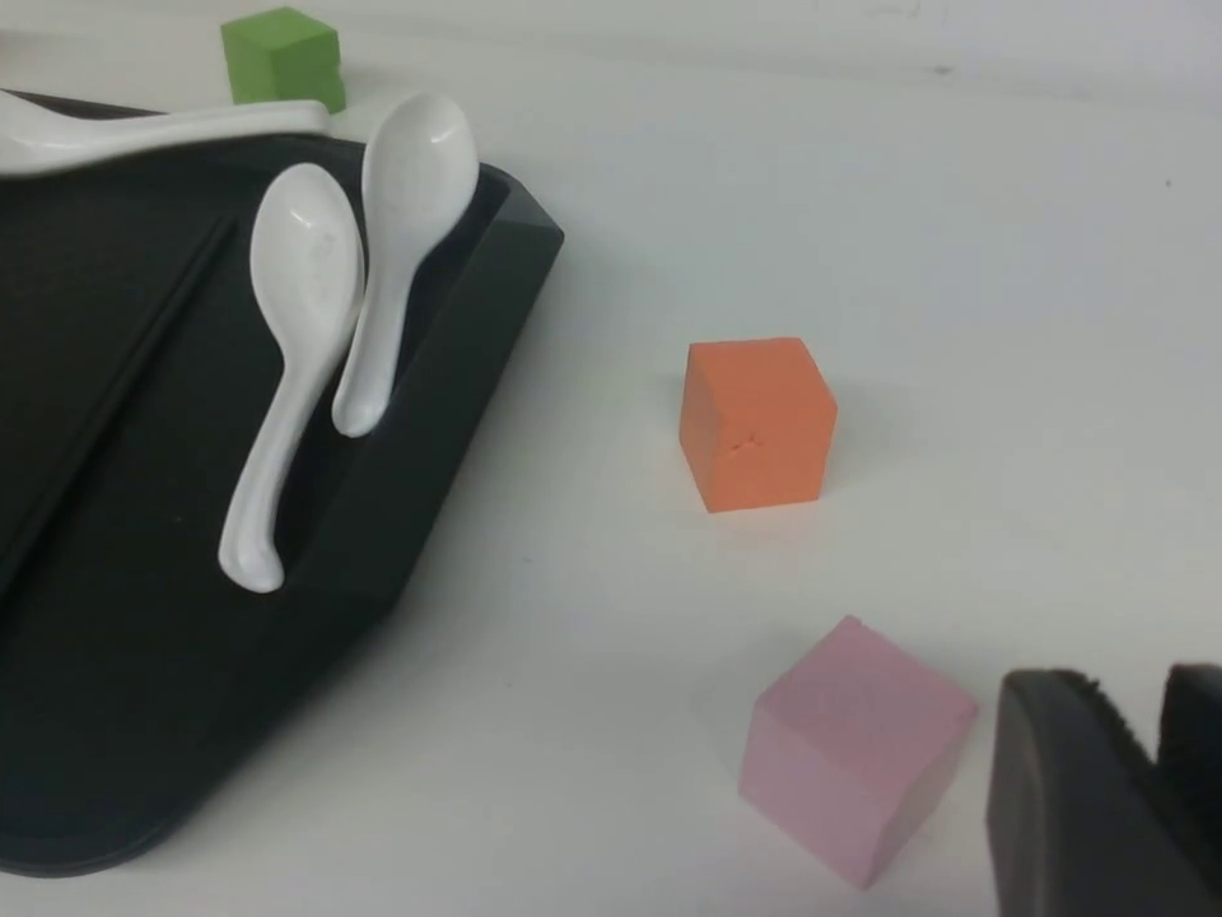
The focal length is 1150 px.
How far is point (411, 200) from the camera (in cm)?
39.1
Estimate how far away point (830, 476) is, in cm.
33.1
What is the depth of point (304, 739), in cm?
25.5
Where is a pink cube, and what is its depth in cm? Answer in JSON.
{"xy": [850, 759], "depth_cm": 21.4}
